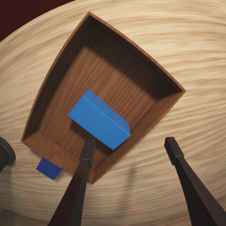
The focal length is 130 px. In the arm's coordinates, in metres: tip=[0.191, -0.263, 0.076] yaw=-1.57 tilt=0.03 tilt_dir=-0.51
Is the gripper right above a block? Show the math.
Block: pixel (100, 120)
Going straight down, the gripper lands at: (124, 106)
Error right in the image ≈ -0.036 m
Error up in the image ≈ -0.005 m
Image right, in the arm's axes = (cos(yaw), sin(yaw)) = (cos(-1.57), sin(-1.57)) = (0.001, -1.000)
Image up, in the arm's axes = (-sin(yaw), cos(yaw)) = (1.000, 0.001)
Move = error right × image right + error up × image up = -0.036 × (0.001, -1.000) + (-0.005) × (1.000, 0.001) = (-0.005, 0.036) m
Target = tip + move = (0.191, -0.263) + (-0.005, 0.036) = (0.186, -0.227) m
Length of the move = √((-0.005)² + 0.036²) = 0.036 m
Lined up (within 0.02 m)? 0.036 ≥ 0.02, so no
